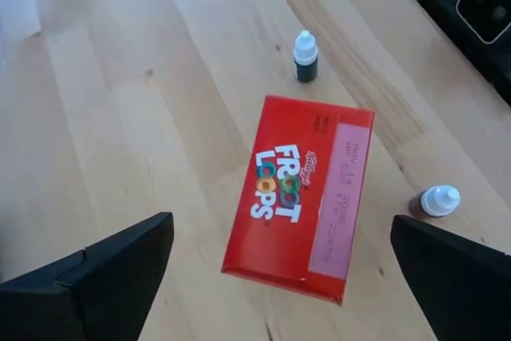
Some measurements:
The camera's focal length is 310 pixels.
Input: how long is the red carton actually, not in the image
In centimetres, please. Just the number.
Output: 6.9
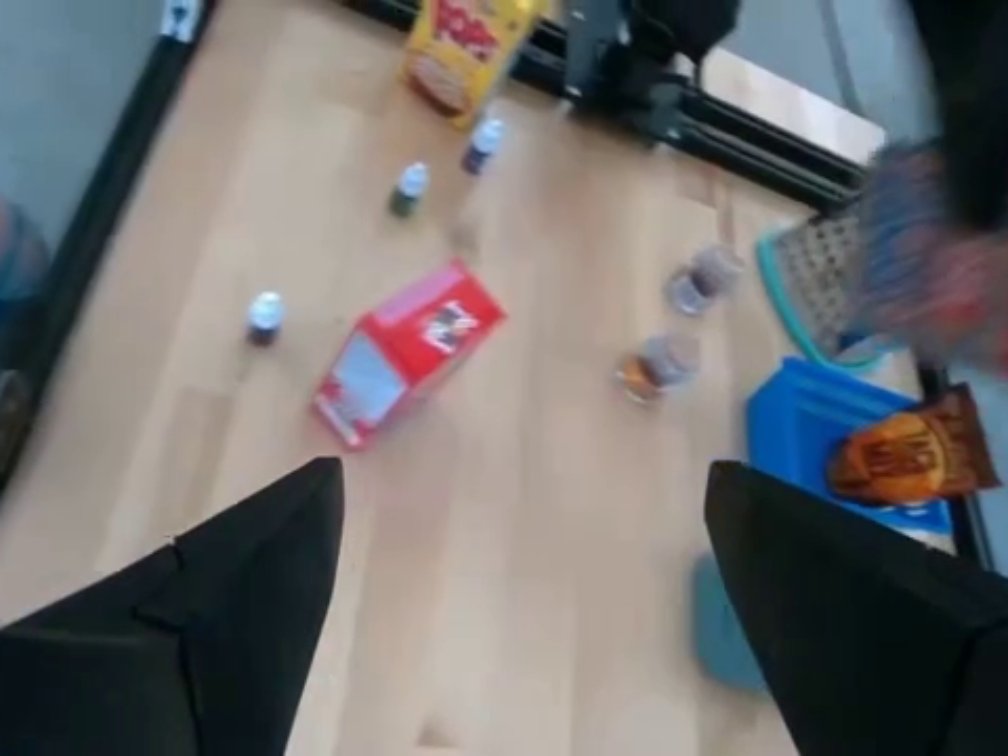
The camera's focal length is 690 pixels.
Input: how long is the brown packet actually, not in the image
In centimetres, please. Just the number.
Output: 11.5
